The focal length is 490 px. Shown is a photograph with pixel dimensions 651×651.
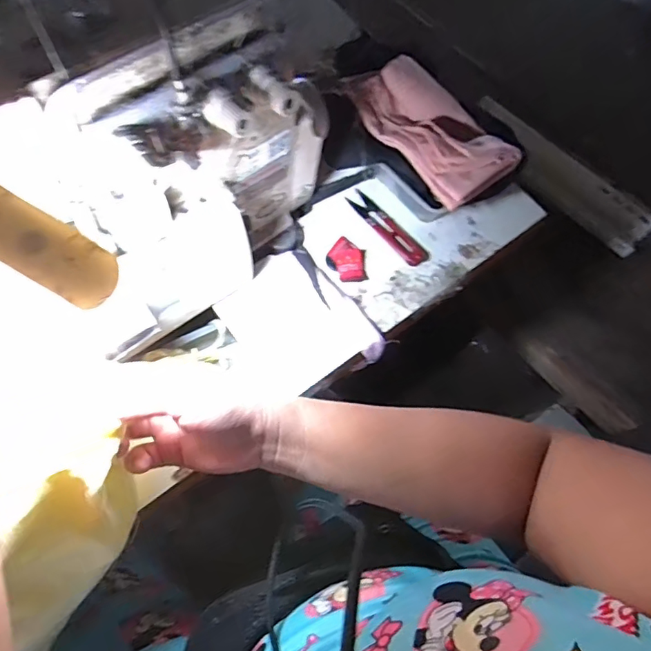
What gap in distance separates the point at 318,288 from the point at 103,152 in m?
0.232

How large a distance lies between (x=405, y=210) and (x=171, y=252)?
0.258 metres

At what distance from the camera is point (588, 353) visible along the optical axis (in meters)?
0.744

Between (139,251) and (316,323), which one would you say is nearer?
(139,251)

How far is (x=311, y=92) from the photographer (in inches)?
17.61

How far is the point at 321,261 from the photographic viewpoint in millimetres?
489

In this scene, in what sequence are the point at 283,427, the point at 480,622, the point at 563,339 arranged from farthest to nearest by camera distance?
the point at 563,339 > the point at 283,427 > the point at 480,622

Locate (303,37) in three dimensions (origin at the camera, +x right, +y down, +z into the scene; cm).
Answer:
(-2.8, -34.0, 60.1)

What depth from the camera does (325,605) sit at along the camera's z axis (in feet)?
1.160

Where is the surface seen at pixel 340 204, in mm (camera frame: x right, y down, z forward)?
(15, -125, 519)

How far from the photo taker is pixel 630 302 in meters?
0.780

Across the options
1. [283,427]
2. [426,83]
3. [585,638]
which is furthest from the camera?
[426,83]

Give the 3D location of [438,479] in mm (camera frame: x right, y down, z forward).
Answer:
(75, 103, 325)

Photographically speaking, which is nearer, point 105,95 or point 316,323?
point 105,95

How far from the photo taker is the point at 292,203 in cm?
48.5

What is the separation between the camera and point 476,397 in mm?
1168

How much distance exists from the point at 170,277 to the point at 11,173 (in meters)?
0.136

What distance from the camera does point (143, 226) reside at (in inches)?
13.56

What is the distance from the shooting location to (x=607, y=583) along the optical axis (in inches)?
9.27

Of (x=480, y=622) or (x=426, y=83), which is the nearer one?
(x=480, y=622)

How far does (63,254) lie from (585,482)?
0.962 feet

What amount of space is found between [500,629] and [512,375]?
951mm

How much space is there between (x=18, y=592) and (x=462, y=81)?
1004 mm
